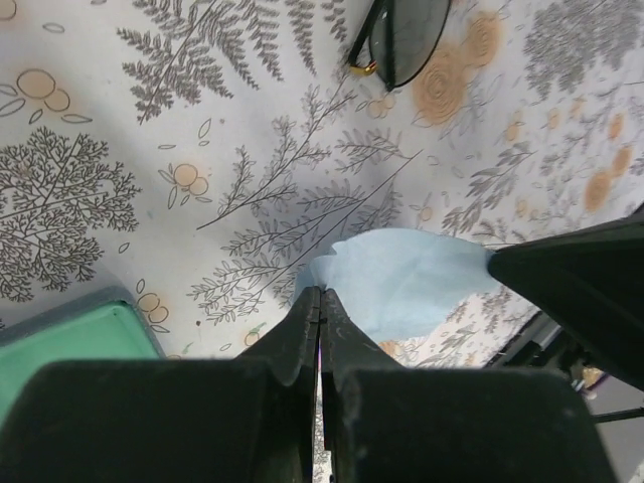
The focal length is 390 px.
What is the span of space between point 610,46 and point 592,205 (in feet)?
0.43

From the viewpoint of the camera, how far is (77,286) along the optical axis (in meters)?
0.16

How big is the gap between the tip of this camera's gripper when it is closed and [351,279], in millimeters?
23

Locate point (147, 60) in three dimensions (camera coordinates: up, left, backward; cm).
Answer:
(7.3, 6.9, -15.3)

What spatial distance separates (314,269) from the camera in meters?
0.15

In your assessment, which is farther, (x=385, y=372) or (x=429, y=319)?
(x=429, y=319)

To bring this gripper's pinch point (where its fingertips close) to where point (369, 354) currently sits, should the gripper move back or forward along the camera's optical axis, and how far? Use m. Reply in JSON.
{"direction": "back", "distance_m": 0.065}

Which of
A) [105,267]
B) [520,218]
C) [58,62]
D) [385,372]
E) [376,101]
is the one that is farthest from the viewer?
[520,218]

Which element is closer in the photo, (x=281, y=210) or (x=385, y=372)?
(x=385, y=372)

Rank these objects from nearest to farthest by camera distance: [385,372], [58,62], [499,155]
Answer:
1. [385,372]
2. [58,62]
3. [499,155]

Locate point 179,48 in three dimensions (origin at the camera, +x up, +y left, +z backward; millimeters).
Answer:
(80, 58, -158)

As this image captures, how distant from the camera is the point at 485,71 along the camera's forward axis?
0.24m

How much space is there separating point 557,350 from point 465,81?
0.953 ft

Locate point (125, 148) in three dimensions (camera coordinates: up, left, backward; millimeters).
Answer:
(39, 80, -158)

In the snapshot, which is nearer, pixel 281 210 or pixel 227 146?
pixel 227 146

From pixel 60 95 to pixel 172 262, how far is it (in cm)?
7.8

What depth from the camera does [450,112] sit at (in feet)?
0.78

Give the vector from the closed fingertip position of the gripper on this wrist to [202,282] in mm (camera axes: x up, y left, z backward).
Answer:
(1, 57, -41)

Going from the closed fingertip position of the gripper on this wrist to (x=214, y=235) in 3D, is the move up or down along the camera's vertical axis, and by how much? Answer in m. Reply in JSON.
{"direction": "up", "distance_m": 0.024}

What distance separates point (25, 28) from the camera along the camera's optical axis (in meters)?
0.13

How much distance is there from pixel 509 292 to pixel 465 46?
19.7 cm

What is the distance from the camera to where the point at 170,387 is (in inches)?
1.25

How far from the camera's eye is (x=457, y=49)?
0.23 metres

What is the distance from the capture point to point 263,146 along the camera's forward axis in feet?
0.61

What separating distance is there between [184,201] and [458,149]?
171 millimetres

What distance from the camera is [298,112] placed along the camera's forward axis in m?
0.19

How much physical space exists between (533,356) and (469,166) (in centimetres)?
22.4
